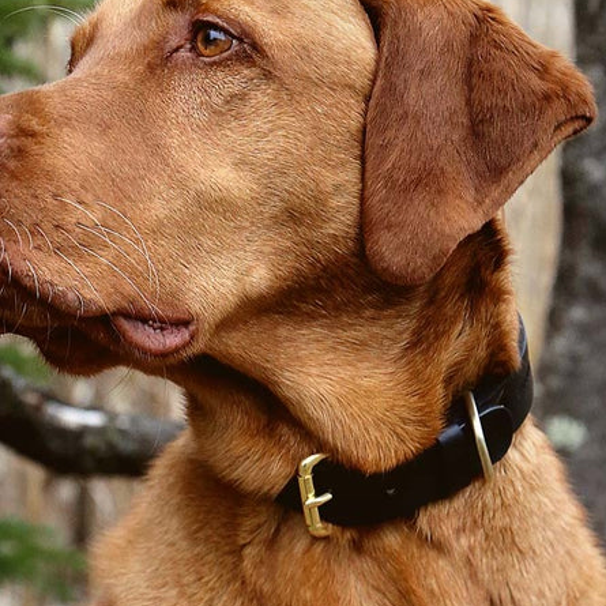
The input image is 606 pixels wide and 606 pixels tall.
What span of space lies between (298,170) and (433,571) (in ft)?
2.39

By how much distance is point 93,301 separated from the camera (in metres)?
2.35

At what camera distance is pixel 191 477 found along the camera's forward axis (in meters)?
2.68

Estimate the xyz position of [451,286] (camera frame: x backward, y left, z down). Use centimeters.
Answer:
(-256, -26, -3)

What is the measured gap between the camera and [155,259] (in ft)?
7.90

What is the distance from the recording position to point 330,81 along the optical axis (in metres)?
2.58

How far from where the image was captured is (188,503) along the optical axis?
265cm

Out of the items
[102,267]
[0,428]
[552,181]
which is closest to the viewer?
[102,267]

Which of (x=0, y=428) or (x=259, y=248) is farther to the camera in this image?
(x=0, y=428)

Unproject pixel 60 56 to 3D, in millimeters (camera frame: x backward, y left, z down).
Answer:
(-4889, 815, -827)

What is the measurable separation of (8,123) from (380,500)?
35.0 inches

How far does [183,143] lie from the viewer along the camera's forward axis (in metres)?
2.48

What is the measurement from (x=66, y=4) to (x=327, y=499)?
70.0 inches

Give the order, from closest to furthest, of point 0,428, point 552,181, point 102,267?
point 102,267
point 0,428
point 552,181

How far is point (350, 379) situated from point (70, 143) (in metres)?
0.65

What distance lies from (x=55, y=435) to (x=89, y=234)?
139 centimetres

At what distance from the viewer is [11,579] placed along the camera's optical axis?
4251mm

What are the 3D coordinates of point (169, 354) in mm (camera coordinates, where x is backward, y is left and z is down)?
(-2427, 224, 87)

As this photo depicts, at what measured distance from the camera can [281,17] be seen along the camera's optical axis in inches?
102

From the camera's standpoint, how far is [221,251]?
2.46 meters

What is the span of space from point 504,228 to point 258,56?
543 mm

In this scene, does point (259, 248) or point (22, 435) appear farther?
point (22, 435)

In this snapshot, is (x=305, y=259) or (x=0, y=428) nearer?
(x=305, y=259)
